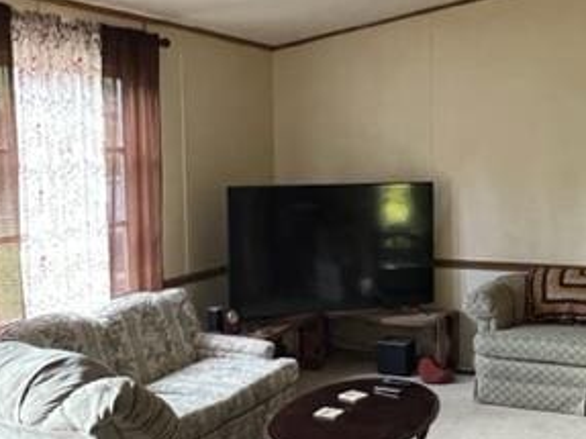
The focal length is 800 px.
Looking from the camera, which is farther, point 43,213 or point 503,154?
point 503,154

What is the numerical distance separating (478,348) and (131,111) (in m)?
2.59

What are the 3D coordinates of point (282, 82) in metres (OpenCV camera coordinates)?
(-0.08, -1.11, 6.55)

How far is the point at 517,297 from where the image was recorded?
536 cm

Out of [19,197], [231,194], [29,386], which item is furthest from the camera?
[231,194]

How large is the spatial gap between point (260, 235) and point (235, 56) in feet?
4.75

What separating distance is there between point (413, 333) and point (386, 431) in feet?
8.96

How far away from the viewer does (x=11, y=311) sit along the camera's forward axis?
4016 millimetres

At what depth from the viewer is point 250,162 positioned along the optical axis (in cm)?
628

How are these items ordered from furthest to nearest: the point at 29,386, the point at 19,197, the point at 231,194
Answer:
the point at 231,194 > the point at 19,197 > the point at 29,386

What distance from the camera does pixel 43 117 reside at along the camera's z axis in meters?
4.27

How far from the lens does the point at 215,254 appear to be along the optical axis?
19.1 ft

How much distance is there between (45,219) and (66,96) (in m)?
0.68

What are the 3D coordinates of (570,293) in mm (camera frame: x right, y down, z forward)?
(1868, 494, 5290)

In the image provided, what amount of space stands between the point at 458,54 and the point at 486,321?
2026mm

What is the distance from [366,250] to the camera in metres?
5.71

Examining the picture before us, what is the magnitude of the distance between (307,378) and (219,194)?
1.45 meters

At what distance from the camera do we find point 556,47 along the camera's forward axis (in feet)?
18.1

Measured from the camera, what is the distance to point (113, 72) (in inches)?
187

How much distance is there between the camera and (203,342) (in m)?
4.59

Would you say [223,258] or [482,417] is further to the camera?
[223,258]

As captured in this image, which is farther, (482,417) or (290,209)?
(290,209)

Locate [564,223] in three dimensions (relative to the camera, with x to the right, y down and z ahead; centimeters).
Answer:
(192, 3, 557)
